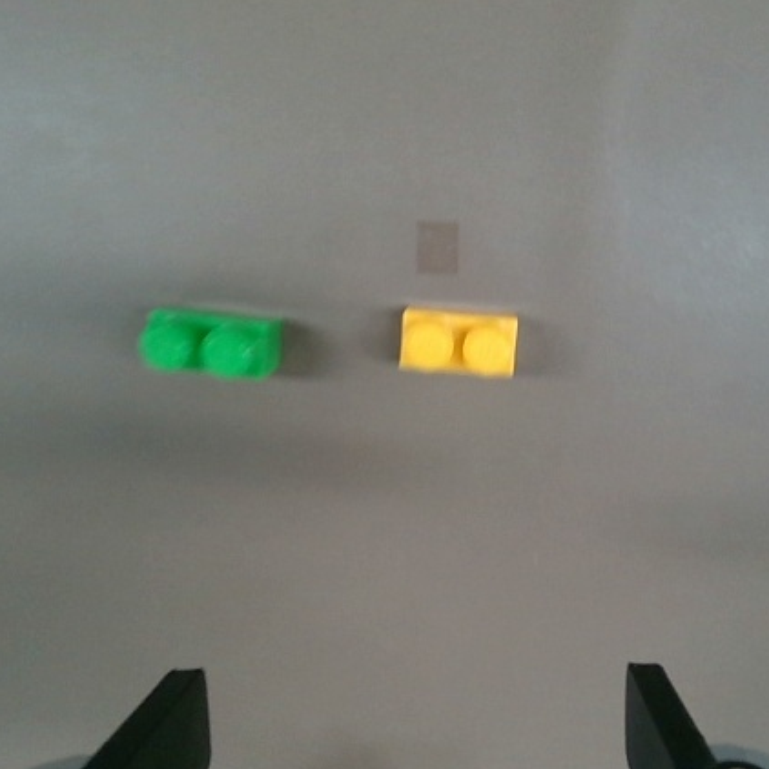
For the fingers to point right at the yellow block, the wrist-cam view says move up.
